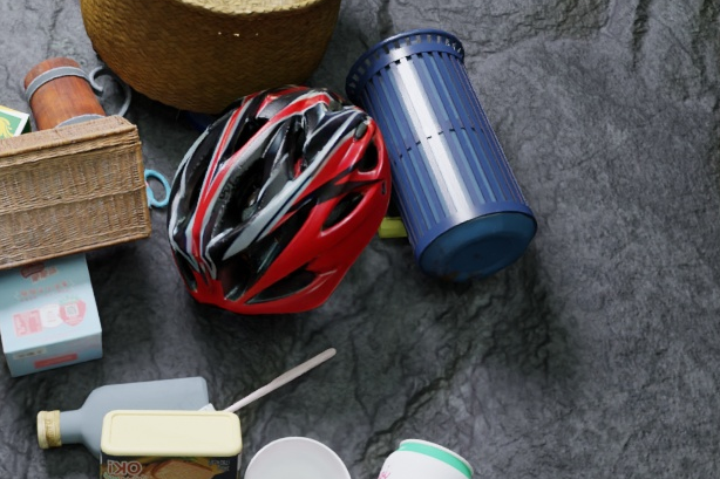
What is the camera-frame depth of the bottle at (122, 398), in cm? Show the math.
Opposite edges: (39, 446), (203, 378)
Real size parallel to the image plane ≈ 17.0 cm
Apparent size = √((203 - 39)² + (446 - 378)²) = 178 px
Focal length ≈ 1080 px
Distance from the camera = focal length × real size / apparent size = 1080 × 17.0 / 178 = 103.1 cm
